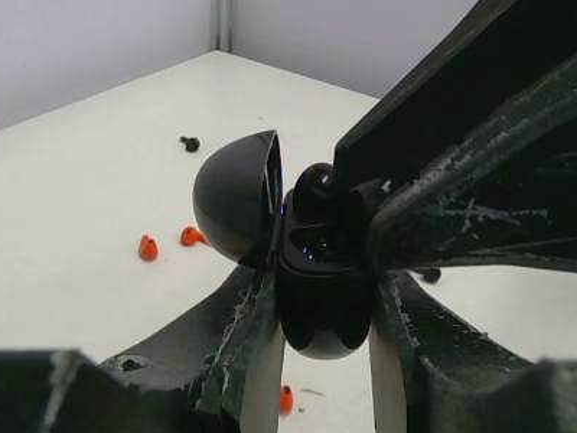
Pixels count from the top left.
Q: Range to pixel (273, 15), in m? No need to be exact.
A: 0.87 metres or so.
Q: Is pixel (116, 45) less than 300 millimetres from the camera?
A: nope
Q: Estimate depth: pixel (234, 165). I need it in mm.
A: 119 millimetres from the camera.
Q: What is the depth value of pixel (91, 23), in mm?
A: 716 millimetres or so.
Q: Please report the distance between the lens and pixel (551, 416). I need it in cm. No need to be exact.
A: Its depth is about 3 centimetres.
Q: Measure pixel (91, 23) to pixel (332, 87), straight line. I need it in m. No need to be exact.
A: It's about 0.33 metres.
